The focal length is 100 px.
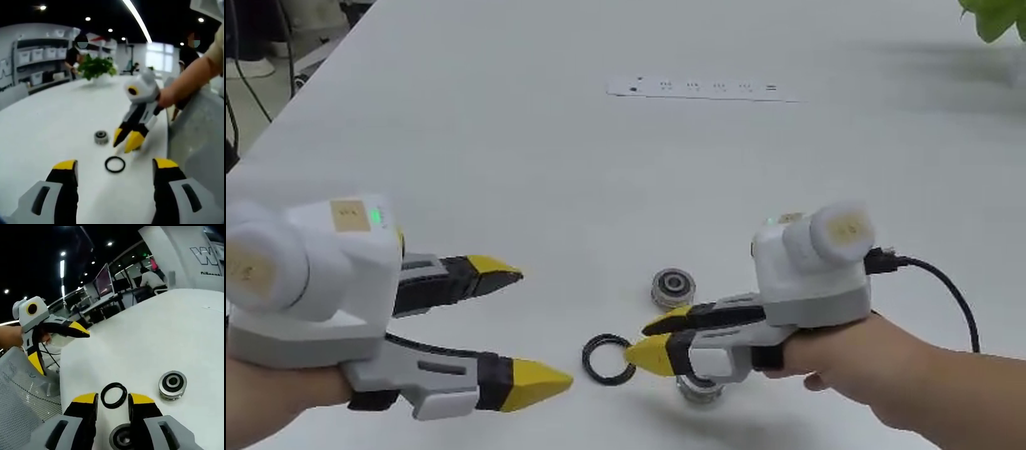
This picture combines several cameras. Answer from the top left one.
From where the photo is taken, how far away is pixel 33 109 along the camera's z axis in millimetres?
477

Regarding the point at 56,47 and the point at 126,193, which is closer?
the point at 126,193

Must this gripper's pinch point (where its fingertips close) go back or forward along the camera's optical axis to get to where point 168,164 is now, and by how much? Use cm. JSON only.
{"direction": "back", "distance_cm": 3.2}

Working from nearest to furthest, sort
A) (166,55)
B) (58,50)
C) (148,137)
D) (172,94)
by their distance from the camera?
1. (172,94)
2. (148,137)
3. (58,50)
4. (166,55)

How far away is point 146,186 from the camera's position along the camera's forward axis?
148mm

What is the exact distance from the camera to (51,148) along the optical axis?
0.233 metres

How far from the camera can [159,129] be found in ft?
1.049

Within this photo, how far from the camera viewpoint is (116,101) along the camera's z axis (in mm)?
550

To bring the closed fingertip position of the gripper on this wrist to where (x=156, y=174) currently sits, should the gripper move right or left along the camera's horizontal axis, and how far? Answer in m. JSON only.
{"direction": "right", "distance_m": 0.037}

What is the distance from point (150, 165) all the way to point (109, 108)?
1.084 feet

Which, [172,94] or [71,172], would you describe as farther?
[172,94]

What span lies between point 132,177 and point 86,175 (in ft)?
0.314

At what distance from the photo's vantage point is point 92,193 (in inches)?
5.45

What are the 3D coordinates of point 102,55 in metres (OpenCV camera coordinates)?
(-0.377, -2.106, 3.252)

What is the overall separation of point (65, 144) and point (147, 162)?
226 millimetres

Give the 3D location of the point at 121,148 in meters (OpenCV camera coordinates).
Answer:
(0.025, 0.096, 0.251)

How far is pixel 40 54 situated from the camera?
4.533 feet

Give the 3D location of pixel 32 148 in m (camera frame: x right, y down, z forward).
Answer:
(-0.246, 0.109, 0.220)

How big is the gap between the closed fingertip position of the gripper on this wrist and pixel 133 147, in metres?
0.090

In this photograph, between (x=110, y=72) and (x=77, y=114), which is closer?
(x=77, y=114)

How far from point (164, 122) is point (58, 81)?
281.0cm

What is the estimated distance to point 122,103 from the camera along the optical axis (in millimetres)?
528

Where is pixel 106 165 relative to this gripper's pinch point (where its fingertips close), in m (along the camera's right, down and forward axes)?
(-0.018, 0.056, 0.085)

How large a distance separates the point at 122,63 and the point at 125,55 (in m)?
0.461

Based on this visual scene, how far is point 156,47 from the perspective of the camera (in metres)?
3.830

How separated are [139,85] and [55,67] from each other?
2.929m

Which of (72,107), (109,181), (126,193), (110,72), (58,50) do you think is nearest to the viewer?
(126,193)
